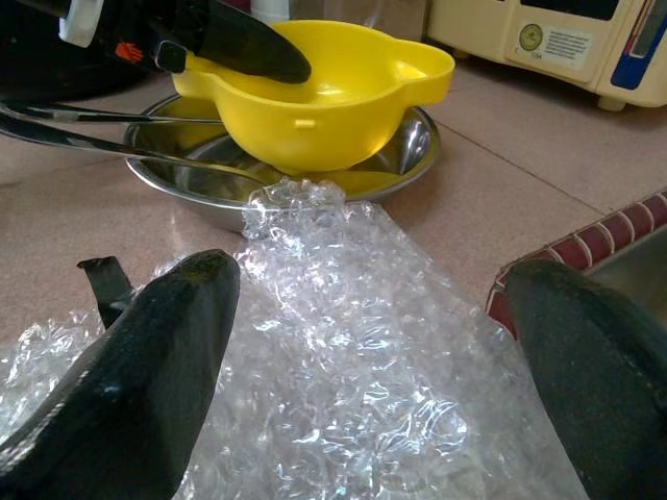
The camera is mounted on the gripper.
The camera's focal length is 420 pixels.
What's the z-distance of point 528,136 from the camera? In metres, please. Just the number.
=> 0.297
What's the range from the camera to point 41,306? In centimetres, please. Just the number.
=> 16.7
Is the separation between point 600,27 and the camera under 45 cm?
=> Yes
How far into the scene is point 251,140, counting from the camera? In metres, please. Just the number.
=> 0.206
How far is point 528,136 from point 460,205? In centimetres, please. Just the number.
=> 11.3
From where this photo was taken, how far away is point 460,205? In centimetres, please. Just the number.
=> 23.0
